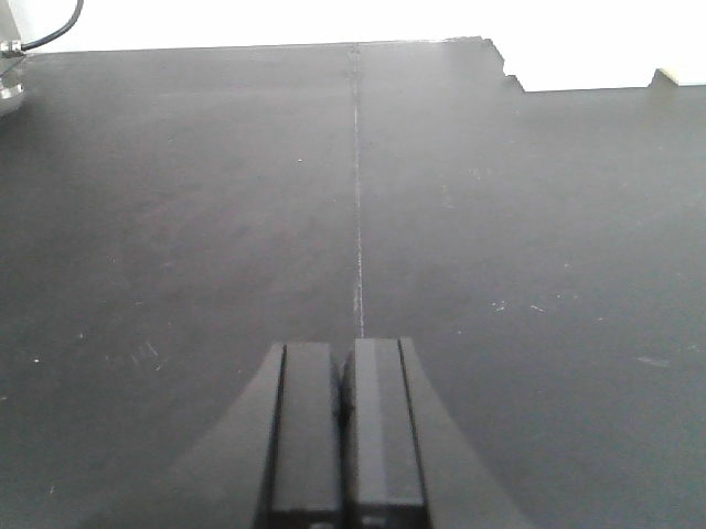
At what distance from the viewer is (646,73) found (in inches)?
22.25

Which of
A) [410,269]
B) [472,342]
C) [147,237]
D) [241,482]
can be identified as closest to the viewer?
[241,482]

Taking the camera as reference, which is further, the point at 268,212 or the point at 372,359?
the point at 268,212

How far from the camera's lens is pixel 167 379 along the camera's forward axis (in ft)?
0.944

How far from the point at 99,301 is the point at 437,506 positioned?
31.7cm

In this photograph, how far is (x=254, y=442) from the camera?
80 mm

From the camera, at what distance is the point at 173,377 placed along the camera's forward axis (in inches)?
11.35

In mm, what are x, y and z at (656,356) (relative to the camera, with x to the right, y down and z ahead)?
(166, 61, 287)

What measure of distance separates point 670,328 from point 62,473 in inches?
12.49

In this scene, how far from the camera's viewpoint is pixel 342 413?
0.300 ft

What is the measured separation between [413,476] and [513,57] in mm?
606

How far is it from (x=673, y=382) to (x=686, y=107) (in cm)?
36.7

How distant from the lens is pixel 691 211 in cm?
39.0

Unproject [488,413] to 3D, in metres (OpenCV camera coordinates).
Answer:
(0.071, 0.084, 0.263)

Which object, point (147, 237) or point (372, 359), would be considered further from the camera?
point (147, 237)

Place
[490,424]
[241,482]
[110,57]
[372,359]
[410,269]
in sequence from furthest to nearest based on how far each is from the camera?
1. [110,57]
2. [410,269]
3. [490,424]
4. [372,359]
5. [241,482]

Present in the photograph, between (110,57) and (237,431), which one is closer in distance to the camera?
(237,431)

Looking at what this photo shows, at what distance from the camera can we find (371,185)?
1.444ft

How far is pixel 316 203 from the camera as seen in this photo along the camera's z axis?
0.422 meters

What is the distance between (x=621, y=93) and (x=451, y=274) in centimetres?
35.4

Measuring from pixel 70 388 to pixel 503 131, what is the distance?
1.335ft

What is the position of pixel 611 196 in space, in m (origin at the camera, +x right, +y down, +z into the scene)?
(0.203, -0.033, 0.410)

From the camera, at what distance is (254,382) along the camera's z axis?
9.8cm
